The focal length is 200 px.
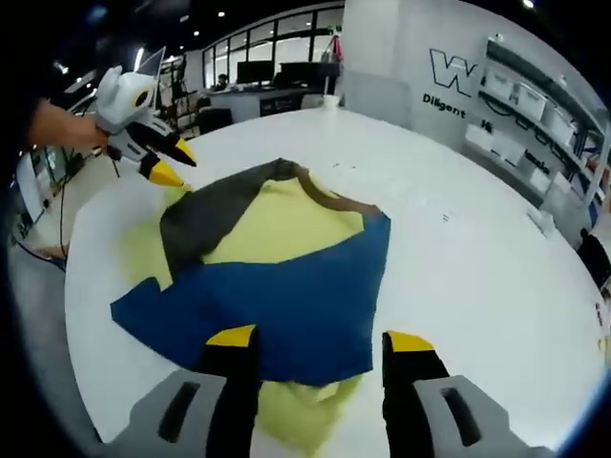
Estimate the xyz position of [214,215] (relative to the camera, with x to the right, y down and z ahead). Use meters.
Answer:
(-0.137, -0.032, 0.245)

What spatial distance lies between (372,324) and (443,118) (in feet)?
8.143

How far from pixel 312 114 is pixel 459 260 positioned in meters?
0.778

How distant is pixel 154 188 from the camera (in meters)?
0.309

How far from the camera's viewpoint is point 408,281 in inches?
8.15

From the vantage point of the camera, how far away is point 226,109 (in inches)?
75.68

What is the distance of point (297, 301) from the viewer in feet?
0.547

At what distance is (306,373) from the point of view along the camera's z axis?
0.407 ft

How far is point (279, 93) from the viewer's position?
1721 millimetres

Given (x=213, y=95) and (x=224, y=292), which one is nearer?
(x=224, y=292)

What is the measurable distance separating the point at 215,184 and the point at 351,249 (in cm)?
22.0

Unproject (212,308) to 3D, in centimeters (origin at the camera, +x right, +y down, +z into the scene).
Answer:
(-8.9, 5.9, 14.9)

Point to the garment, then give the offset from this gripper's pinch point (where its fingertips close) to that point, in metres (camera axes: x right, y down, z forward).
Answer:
(278, 224), offset (-0.058, -0.073, 0.118)

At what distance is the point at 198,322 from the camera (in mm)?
145

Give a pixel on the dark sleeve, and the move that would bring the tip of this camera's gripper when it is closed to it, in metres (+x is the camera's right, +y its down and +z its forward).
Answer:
(206, 215), offset (-0.158, -0.088, 0.113)

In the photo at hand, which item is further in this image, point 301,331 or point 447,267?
point 447,267

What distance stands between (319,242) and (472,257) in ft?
0.762

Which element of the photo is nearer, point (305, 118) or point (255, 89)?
point (305, 118)

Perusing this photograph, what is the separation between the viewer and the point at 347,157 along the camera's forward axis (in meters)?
0.415
